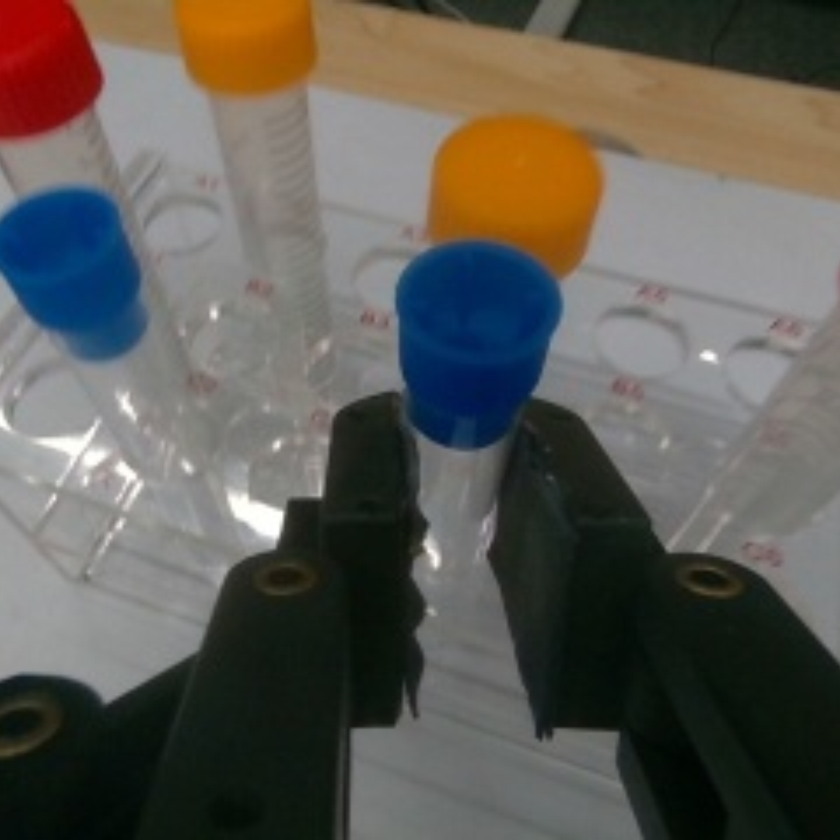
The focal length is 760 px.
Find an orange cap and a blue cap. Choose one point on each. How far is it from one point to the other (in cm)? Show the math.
Orange cap: pixel (246, 36), depth ≈ 11.0 cm
Blue cap: pixel (61, 253), depth ≈ 9.1 cm
Difference in the image plane ≈ 4.0 cm
Depth difference = 11.0 - 9.1 = 1.9 cm
Straight-line distance = √(difference in the image plane² + depth difference²) = √(4.0² + 1.9²) = 4.4 cm
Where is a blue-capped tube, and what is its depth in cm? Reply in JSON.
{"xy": [477, 292], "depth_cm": 7.0}
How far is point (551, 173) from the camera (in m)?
0.09
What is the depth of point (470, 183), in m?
0.09
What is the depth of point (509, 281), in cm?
7.0
